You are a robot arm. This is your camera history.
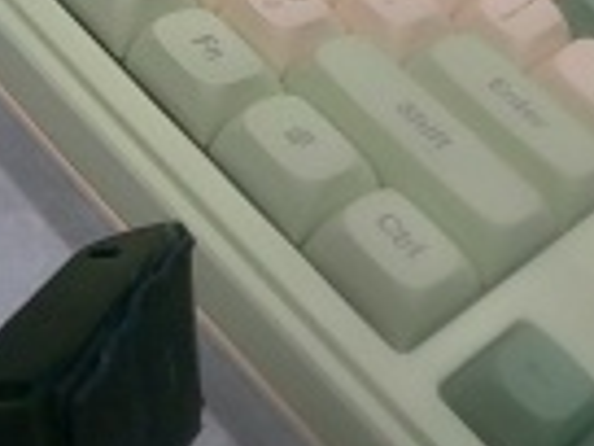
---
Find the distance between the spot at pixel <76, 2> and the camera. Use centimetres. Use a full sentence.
The spot at pixel <76, 2> lies at roughly 17.2 cm from the camera.
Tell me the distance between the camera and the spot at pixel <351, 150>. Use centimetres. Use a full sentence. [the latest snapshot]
The camera is separated from the spot at pixel <351, 150> by 15.2 cm.
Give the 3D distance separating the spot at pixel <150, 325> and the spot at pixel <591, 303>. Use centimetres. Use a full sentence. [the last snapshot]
distance from the spot at pixel <150, 325> to the spot at pixel <591, 303> is roughly 8.6 cm
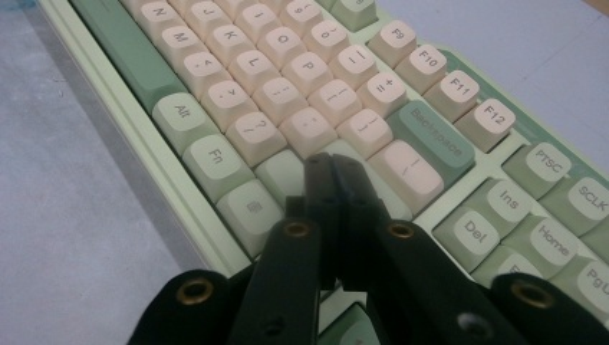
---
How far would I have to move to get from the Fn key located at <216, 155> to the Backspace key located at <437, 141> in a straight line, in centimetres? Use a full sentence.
The 3D distance between the Fn key located at <216, 155> and the Backspace key located at <437, 141> comes to 8.5 cm.
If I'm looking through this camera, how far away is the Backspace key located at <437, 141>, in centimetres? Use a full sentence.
The Backspace key located at <437, 141> lies at roughly 12.3 cm from the camera.
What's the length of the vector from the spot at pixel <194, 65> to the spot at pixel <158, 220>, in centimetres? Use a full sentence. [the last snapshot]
The straight-line distance between the spot at pixel <194, 65> and the spot at pixel <158, 220> is 6.4 cm.
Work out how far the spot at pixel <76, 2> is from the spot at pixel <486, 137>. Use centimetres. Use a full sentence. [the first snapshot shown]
The spot at pixel <486, 137> lies at a distance from the spot at pixel <76, 2> of about 7.5 cm.
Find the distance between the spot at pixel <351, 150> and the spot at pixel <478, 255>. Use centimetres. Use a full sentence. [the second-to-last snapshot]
Between the spot at pixel <351, 150> and the spot at pixel <478, 255>, the distance is 2.6 cm.
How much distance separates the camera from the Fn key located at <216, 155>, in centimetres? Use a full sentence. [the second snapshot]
The depth of the Fn key located at <216, 155> is 11.0 cm.
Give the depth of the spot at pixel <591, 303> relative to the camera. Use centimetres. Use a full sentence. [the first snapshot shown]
Along the camera's viewing axis, the spot at pixel <591, 303> is 14.7 cm out.
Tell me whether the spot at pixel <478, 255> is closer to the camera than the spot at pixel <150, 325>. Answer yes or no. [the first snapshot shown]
no
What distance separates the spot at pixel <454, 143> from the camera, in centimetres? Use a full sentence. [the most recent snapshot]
The photo places the spot at pixel <454, 143> at a depth of 12.3 cm.
